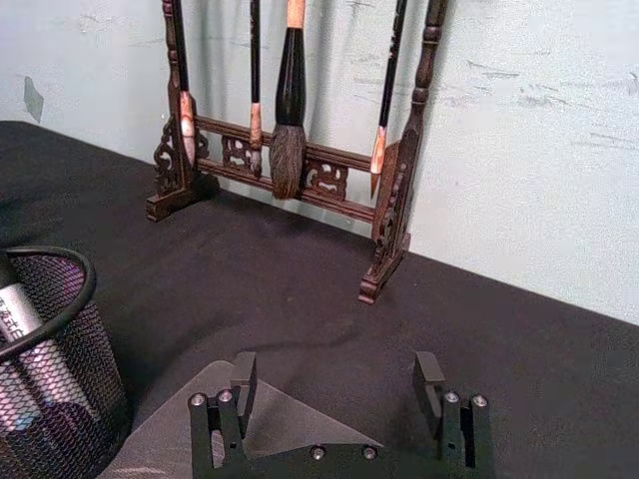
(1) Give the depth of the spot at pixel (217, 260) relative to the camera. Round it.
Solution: 37 cm
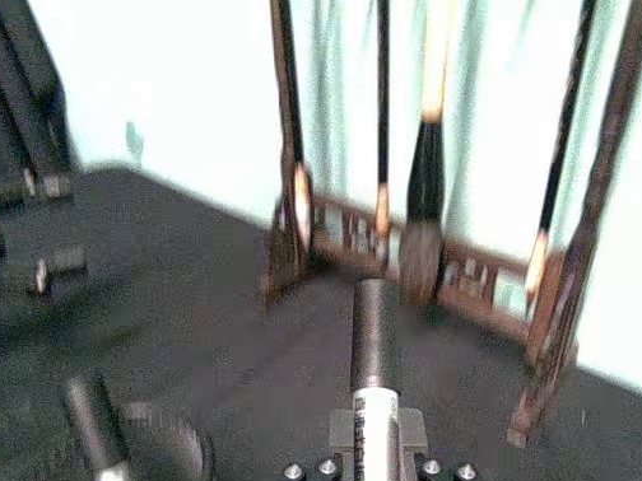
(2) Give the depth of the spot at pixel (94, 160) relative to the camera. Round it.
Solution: 95 cm
